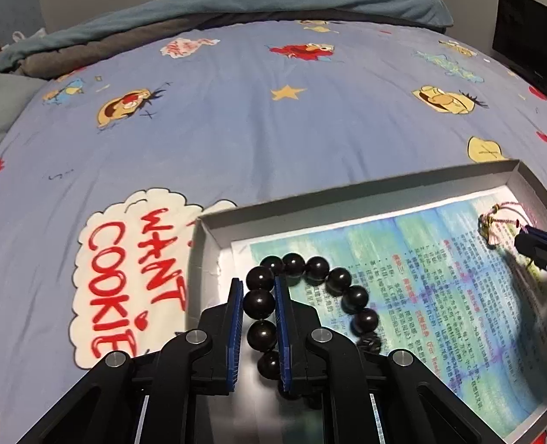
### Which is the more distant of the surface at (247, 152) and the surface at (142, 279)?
surface at (247, 152)

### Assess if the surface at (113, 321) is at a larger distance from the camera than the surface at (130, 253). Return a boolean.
false

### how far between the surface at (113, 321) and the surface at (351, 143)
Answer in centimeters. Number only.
25.0

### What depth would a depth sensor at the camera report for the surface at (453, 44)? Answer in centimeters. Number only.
58.5

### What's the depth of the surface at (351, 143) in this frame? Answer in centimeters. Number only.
24.4

